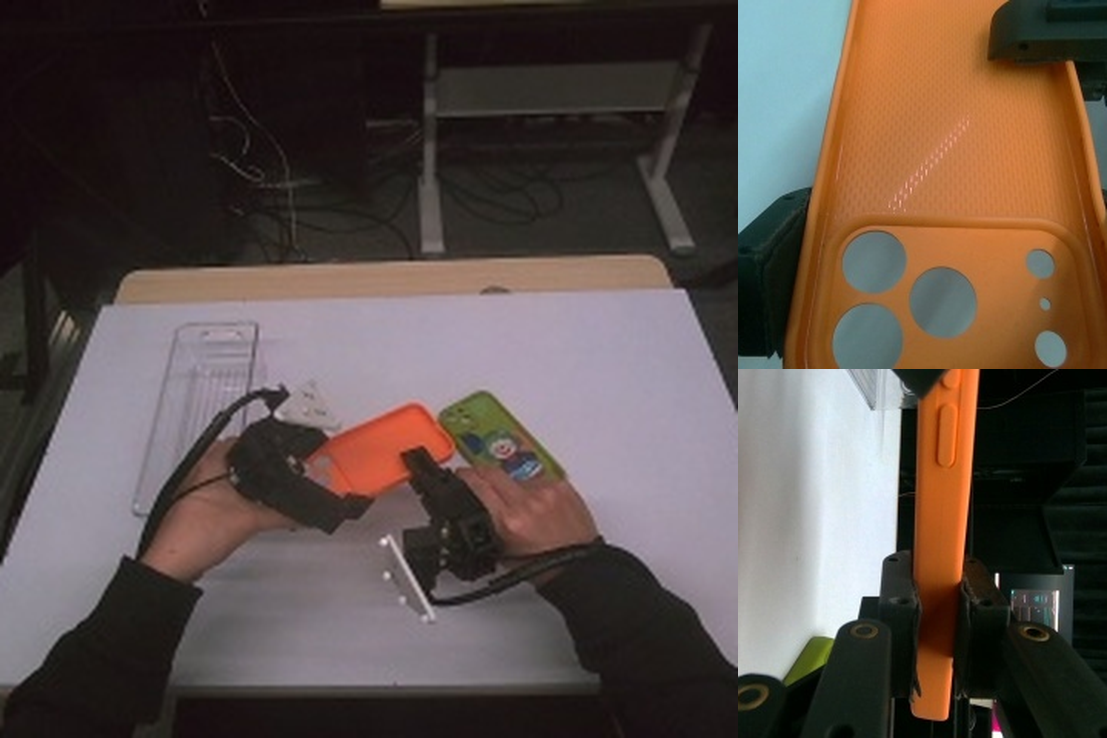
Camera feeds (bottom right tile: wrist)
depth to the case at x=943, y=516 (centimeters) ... 7.9
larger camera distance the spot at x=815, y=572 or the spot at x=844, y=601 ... spot at x=844, y=601
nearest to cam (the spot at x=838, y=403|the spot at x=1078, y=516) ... spot at x=838, y=403
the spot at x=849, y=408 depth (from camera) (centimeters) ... 29.0
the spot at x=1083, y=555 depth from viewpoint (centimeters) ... 216.9
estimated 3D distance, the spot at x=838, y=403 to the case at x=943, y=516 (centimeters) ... 22.8
